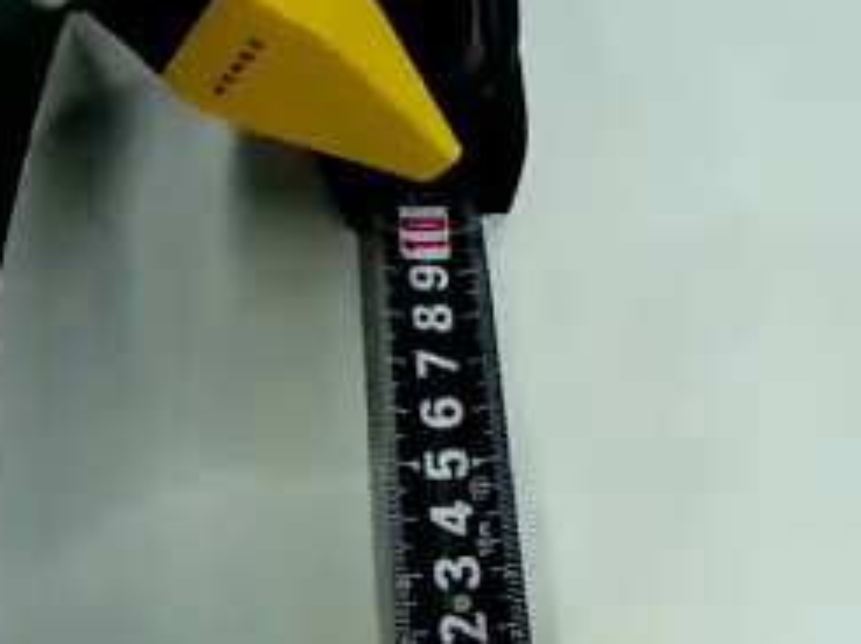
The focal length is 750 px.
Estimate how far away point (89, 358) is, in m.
0.162
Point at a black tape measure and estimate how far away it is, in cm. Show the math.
Location: (449, 551)
Opposite edges: (378, 481), (507, 468)
Size in the image = √((507 - 378)² + (481 - 468)²) = 130 px
Actual size ≈ 2.3 cm
Depth = focal length × actual size / size in the image = 750 × 2.3 / 130 = 13.3 cm
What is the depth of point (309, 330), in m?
0.158
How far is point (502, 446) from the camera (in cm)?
13.1
